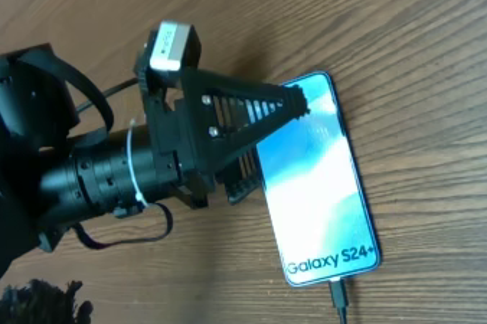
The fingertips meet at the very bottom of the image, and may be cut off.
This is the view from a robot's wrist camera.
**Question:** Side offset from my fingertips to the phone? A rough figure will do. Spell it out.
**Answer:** eight millimetres to the right

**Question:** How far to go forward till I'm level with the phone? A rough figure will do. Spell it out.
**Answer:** two hundred fifty-six millimetres

